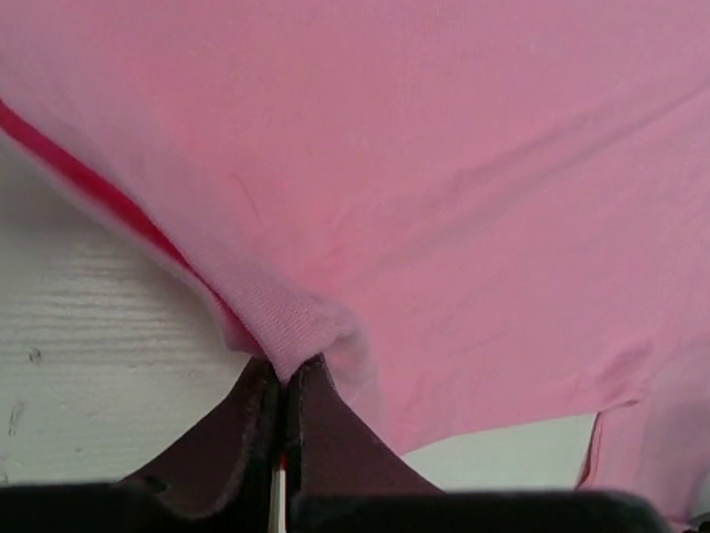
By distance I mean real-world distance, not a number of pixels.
the point at (374, 237)–the point at (651, 445) distance: 31 centimetres
the point at (107, 367) depth estimate: 22 centimetres
true distance the point at (593, 218) to the point at (168, 0): 26 centimetres
range to the point at (593, 218): 37 centimetres
distance camera to the point at (374, 237): 28 centimetres
distance from camera to the point at (456, 190): 30 centimetres
distance camera to the point at (651, 445): 46 centimetres
